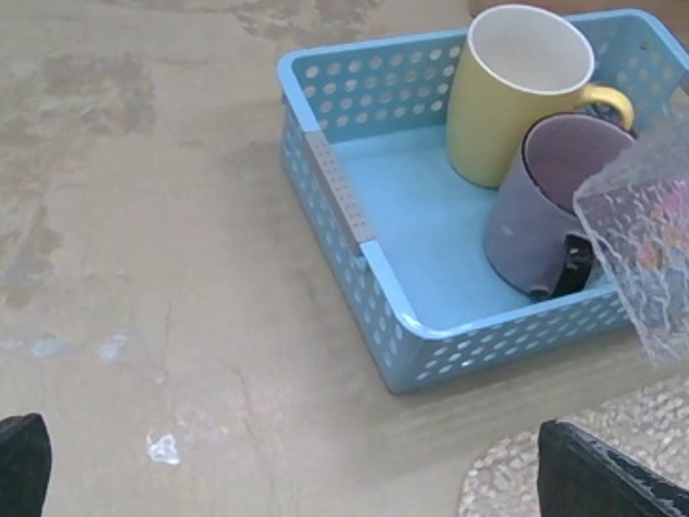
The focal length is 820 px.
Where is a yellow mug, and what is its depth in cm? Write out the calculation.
Pixel: (524, 71)
Opposite edges: (446, 117), (592, 54)
Size in the image = √((592 − 446)² + (117 − 54)²) = 159 px
True size ≈ 9.9 cm
Depth = focal length × true size / size in the image = 820 × 9.9 / 159 = 51.1 cm
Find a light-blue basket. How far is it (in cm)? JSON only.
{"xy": [395, 213], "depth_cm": 55.3}
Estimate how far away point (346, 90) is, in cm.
53.7
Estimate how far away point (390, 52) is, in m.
0.52
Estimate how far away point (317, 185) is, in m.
0.49
